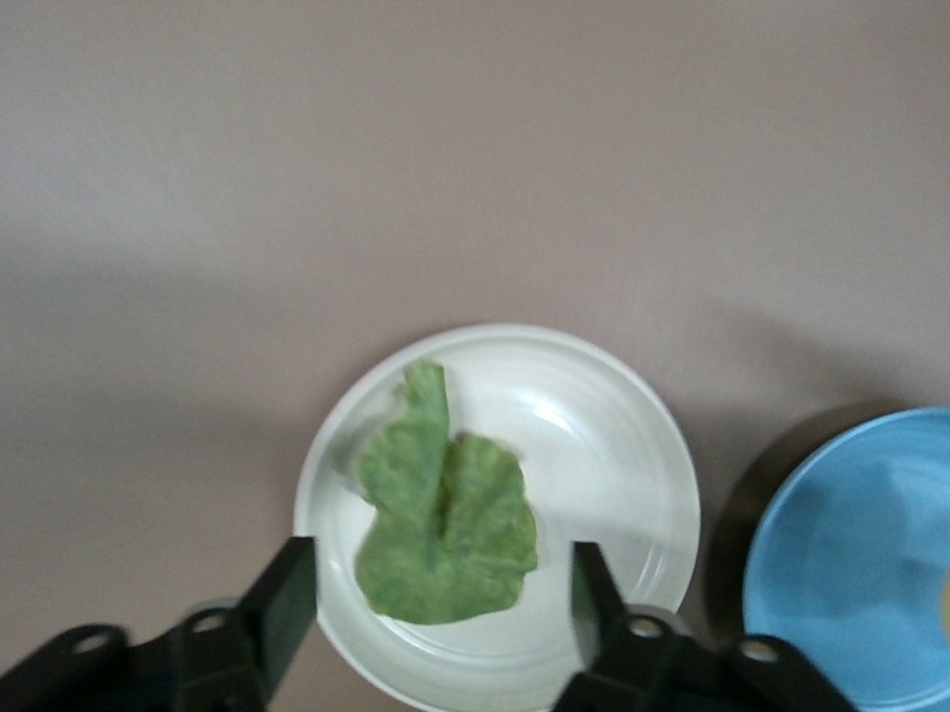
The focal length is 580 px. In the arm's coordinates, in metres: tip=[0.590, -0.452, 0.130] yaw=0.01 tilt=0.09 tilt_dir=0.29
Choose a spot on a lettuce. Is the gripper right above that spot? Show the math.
Lettuce: at (441, 522)
Where the gripper would land: (439, 479)
Offset right in the image ~ 0.001 m
Offset up in the image ~ -0.023 m
Image right, in the arm's axes = (cos(yaw), sin(yaw)) = (cos(0.01), sin(0.01)) = (1.000, 0.010)
Image up, in the arm's axes = (-sin(yaw), cos(yaw)) = (-0.010, 1.000)
Move = offset right * image right + offset up * image up = 0.001 * (1.000, 0.010) + (-0.023) * (-0.010, 1.000) = (0.001, -0.023) m
Goal = tip + move = (0.590, -0.452) + (0.001, -0.023) = (0.591, -0.475) m
Length of the move = sqrt(0.001**2 + (-0.023)**2) = 0.023 m
Lined up (within 0.02 m)? 0.023 >= 0.02, so no
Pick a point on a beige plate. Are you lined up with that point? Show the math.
Beige plate: at (622, 459)
Where the gripper would land: (439, 479)
Offset right in the image ~ 0.093 m
Offset up in the image ~ 0.004 m
Image right, in the arm's axes = (cos(yaw), sin(yaw)) = (cos(0.01), sin(0.01)) = (1.000, 0.010)
Image up, in the arm's axes = (-sin(yaw), cos(yaw)) = (-0.010, 1.000)
Move = offset right * image right + offset up * image up = 0.093 * (1.000, 0.010) + 0.004 * (-0.010, 1.000) = (0.093, 0.005) m
Goal = tip + move = (0.590, -0.452) + (0.093, 0.005) = (0.683, -0.447) m
Length of the move = sqrt(0.093**2 + 0.005**2) = 0.093 m
Lined up (within 0.02 m)? 0.093 >= 0.02, so no
